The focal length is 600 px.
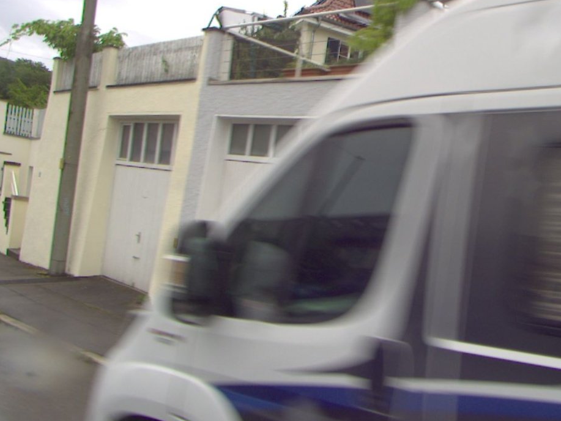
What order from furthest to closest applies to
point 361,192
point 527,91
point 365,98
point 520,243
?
point 361,192 > point 365,98 > point 527,91 > point 520,243

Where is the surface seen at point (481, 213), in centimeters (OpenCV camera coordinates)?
(58, 1, 169)

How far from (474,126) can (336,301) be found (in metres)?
0.71

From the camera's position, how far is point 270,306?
232cm

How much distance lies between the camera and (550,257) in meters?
1.60

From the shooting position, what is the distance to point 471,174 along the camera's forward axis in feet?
5.86

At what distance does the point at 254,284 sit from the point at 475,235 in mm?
969

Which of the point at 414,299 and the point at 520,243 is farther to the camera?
the point at 414,299

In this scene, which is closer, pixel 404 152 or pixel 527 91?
pixel 527 91

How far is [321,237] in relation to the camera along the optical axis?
9.64 ft

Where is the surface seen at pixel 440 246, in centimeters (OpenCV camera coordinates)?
(48, 10, 177)

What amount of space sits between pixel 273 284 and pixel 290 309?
0.16 meters

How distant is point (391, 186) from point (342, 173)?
1.60 feet

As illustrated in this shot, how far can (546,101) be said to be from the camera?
1.64 m

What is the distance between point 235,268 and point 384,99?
854mm

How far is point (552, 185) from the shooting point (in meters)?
1.69

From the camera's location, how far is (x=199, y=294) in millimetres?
2313

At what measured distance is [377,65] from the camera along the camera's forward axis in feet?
6.95

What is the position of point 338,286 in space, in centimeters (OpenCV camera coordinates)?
(20, 25, 207)

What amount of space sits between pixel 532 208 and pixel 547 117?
250mm

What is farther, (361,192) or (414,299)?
(361,192)

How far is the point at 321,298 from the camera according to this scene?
2.20 meters

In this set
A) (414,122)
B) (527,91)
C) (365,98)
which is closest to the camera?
(527,91)
